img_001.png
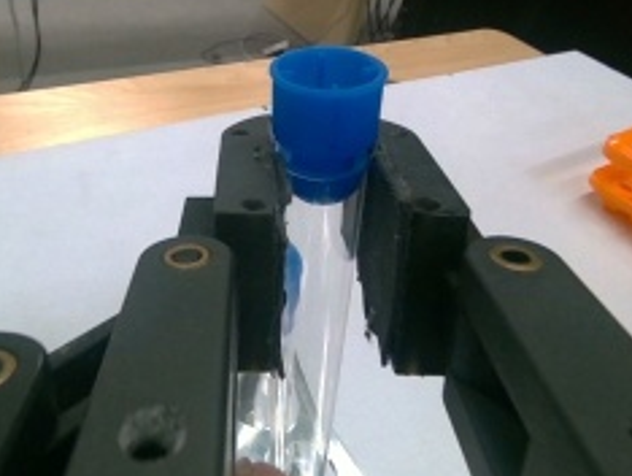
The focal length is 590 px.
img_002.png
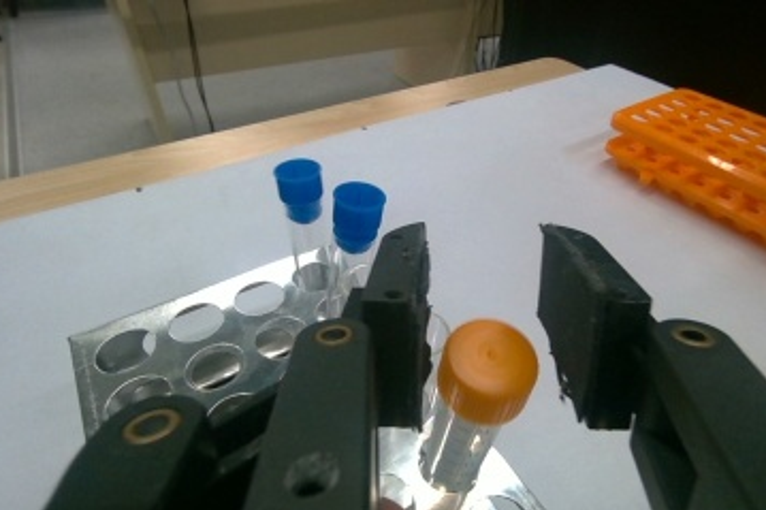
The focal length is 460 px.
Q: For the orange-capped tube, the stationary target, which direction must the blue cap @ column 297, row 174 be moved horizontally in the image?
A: Right.
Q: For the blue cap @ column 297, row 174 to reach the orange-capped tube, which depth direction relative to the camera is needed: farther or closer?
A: Closer.
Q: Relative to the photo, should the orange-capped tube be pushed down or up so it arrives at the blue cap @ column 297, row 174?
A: Up.
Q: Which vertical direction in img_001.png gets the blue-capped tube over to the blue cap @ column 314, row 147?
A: Up.
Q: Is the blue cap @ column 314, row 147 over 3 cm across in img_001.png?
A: Nope.
